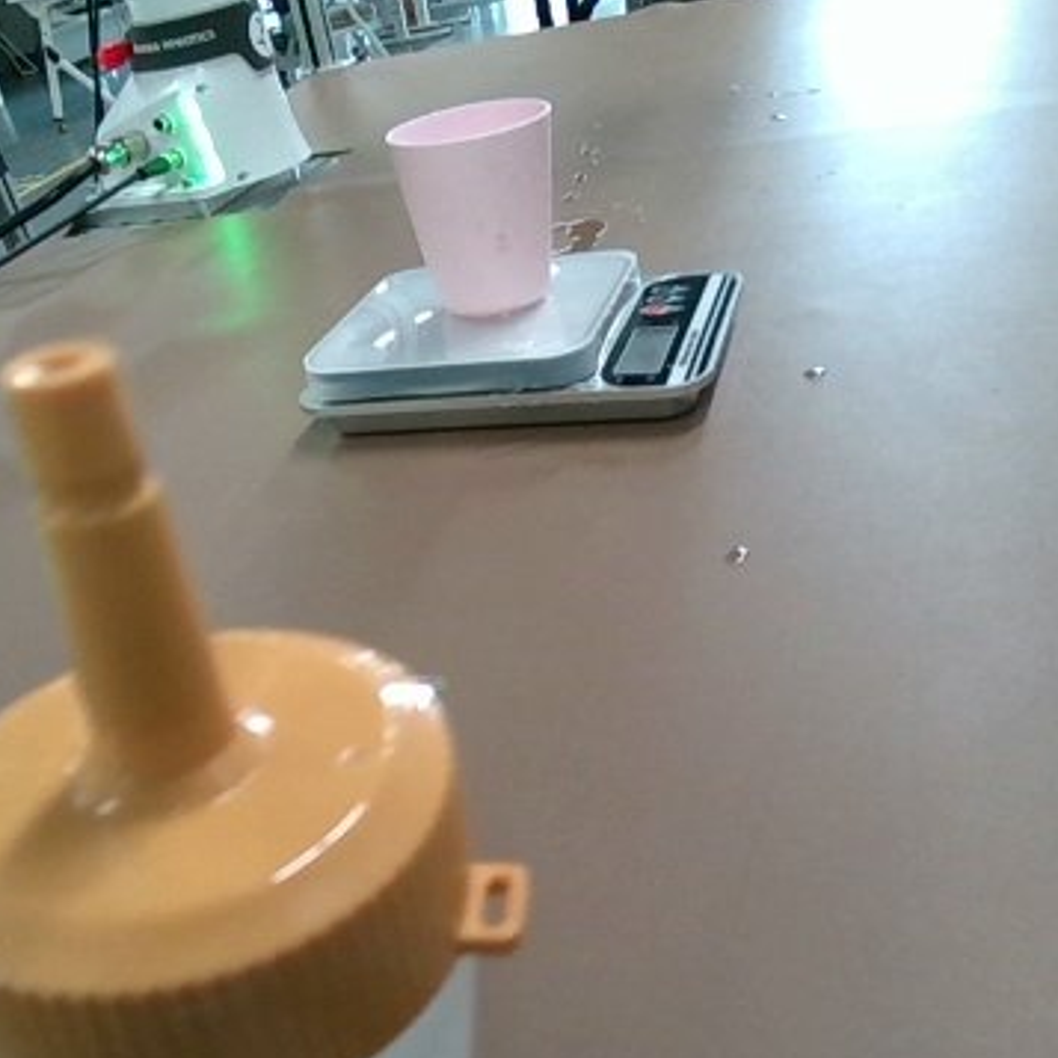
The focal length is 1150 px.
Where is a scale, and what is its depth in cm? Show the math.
Pixel: (614, 348)
Opposite edges: (312, 351), (730, 330)
Size in the image = sqrt((730 - 312)^2 + (351 - 330)^2) = 419 px
Real size: about 20.3 cm
Distance from the camera = focal length * real size / size in the image = 1150 * 20.3 / 419 = 55.7 cm
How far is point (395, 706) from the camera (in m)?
0.106
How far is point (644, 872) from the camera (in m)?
0.305
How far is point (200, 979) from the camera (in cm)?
8.8
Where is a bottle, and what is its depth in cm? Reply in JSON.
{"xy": [200, 902], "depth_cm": 8.9}
